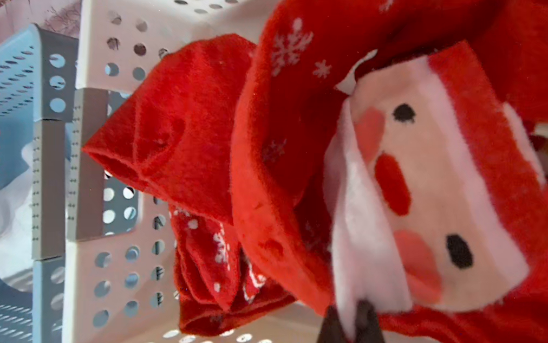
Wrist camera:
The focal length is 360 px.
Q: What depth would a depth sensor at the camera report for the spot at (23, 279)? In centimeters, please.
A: approx. 41.7cm
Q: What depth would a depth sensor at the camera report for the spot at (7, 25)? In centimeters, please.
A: approx. 55.2cm
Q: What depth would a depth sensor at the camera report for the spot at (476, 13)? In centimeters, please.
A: approx. 12.0cm
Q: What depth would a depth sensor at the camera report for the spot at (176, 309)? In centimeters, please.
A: approx. 27.0cm
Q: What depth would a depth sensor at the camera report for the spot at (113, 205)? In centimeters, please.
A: approx. 24.3cm
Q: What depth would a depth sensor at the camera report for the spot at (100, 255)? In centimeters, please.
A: approx. 24.1cm
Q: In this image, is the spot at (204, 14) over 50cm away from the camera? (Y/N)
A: N
